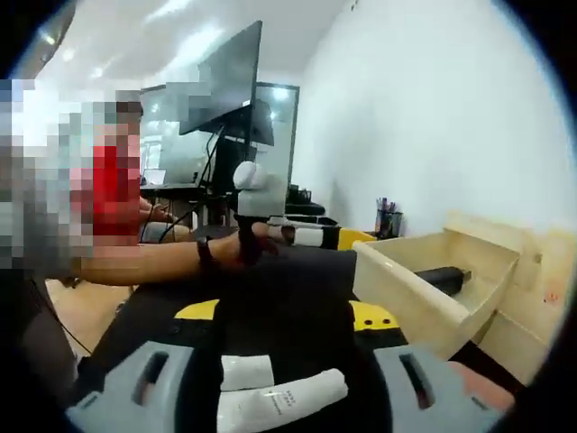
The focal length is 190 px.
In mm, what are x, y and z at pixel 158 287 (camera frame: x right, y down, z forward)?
(-183, 101, 210)

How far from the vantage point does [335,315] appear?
209 millimetres

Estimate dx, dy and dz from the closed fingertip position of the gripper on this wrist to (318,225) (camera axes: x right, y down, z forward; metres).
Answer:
(0.025, -0.044, 0.091)

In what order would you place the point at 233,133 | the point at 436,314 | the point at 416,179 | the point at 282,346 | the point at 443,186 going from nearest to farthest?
the point at 436,314 < the point at 282,346 < the point at 443,186 < the point at 416,179 < the point at 233,133

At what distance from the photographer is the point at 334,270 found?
1.121 feet

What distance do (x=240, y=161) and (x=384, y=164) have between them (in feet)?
2.400

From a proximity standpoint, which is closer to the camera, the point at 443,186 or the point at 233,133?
the point at 443,186

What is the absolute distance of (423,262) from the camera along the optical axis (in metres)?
0.188

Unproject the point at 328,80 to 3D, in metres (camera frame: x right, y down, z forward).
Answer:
(0.335, -1.108, 1.245)

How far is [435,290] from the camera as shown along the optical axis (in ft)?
0.261

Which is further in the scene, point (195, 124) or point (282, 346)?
point (195, 124)

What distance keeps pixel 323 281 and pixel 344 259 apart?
0.408ft

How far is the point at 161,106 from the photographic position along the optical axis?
6.367 ft

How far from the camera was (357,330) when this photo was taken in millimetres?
73

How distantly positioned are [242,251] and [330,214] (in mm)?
1060

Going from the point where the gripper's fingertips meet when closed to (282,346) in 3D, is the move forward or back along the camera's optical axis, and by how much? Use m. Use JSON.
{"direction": "forward", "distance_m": 0.025}

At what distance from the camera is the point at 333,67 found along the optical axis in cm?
114.1

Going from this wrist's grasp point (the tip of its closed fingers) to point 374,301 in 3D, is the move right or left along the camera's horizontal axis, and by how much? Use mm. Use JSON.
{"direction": "right", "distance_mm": 65}

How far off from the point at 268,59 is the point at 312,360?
8.362ft

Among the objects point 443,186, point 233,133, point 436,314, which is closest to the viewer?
point 436,314

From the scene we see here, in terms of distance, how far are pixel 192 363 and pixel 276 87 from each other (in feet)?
9.127

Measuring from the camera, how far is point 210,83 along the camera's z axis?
58.0 centimetres

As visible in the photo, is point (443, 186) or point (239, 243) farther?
point (443, 186)

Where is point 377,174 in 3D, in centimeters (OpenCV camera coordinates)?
(39.7, -18.4, 76.5)

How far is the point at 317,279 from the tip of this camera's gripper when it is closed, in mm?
187

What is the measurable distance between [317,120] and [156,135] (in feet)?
7.198

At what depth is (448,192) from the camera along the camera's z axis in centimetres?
40.1
